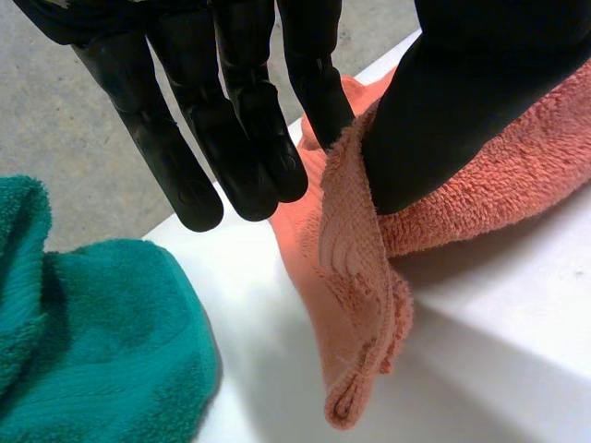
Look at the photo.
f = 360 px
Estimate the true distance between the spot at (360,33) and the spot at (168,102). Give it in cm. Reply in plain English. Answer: Somewhere around 39.6 centimetres.
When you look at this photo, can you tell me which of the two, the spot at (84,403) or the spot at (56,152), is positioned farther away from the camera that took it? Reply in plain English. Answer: The spot at (56,152) is the more distant one.
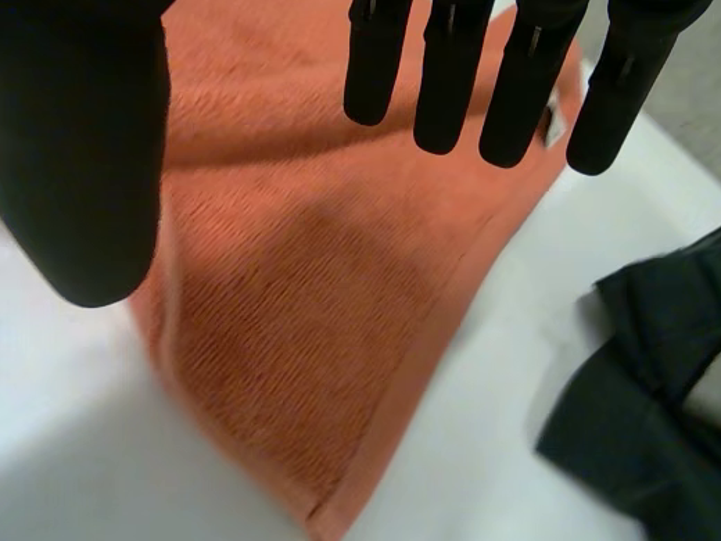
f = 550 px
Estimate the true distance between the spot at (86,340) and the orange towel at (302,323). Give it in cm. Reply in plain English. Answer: Somewhere around 6.9 centimetres.
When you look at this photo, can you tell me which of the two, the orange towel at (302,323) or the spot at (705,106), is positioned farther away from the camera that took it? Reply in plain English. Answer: The spot at (705,106) is the more distant one.
